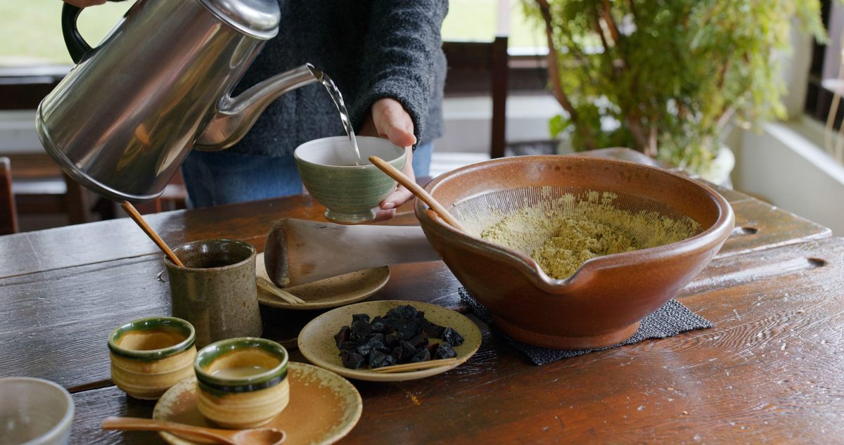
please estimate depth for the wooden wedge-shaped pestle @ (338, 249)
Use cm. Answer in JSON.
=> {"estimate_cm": 108.5}
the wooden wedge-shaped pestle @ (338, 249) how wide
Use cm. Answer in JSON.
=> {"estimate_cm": 4.8}
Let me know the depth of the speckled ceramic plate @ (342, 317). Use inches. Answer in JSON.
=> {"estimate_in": 39.6}
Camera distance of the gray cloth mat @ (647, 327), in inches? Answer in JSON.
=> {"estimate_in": 40.3}
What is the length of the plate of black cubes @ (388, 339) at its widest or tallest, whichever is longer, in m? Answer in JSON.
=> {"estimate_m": 0.157}
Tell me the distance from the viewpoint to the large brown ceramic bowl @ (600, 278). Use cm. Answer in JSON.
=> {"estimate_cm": 89.2}
